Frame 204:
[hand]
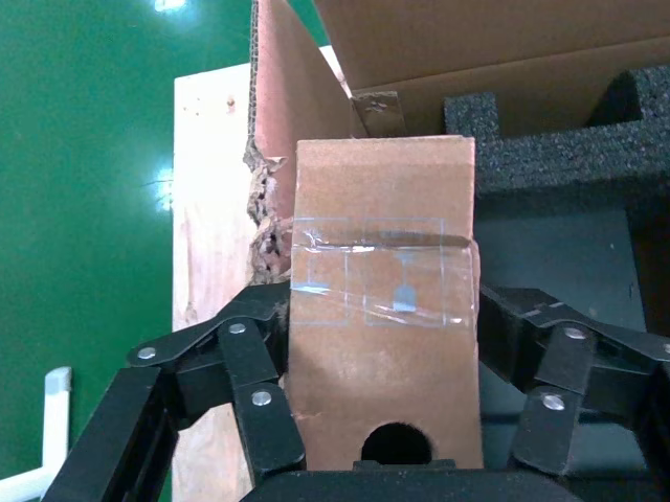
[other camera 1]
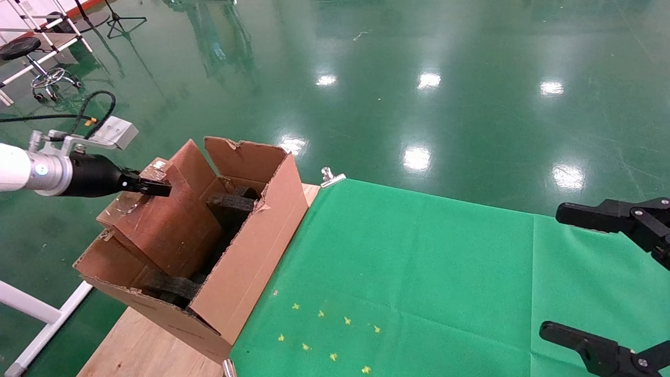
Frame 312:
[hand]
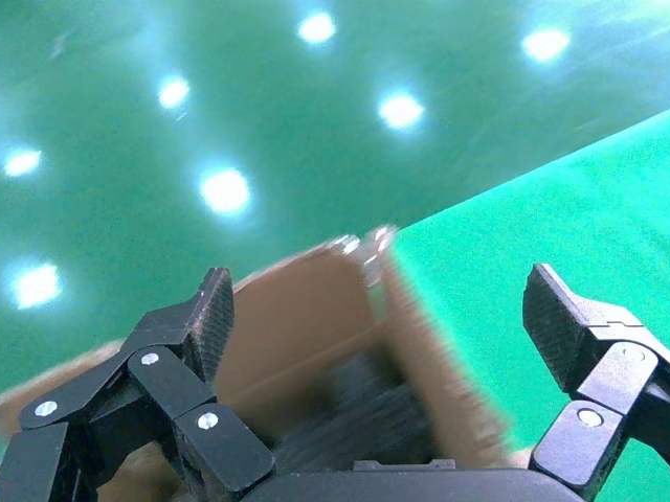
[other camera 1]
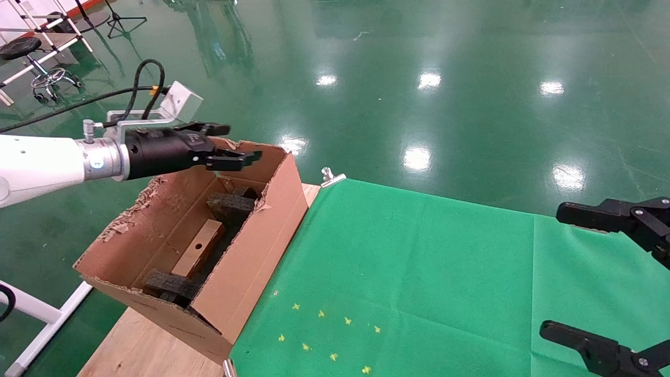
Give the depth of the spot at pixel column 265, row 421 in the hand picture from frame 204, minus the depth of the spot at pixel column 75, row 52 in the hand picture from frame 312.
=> -61.7 centimeters
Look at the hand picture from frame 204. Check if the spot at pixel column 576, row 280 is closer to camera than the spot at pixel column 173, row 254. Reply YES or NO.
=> YES
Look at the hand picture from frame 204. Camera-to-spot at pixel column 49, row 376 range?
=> 43.6 centimeters
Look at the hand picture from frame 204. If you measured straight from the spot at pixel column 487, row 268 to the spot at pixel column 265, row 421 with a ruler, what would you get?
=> 30.7 centimeters
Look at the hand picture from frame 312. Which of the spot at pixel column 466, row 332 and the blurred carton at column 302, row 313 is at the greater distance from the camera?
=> the spot at pixel column 466, row 332
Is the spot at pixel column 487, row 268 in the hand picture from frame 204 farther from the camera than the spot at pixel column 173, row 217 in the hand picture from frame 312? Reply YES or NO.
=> NO
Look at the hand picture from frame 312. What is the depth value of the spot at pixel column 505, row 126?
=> 53.6 centimeters
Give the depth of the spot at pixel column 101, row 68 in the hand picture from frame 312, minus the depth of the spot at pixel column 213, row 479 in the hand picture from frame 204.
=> 30.0 centimeters
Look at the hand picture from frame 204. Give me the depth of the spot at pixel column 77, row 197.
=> 46.6 centimeters
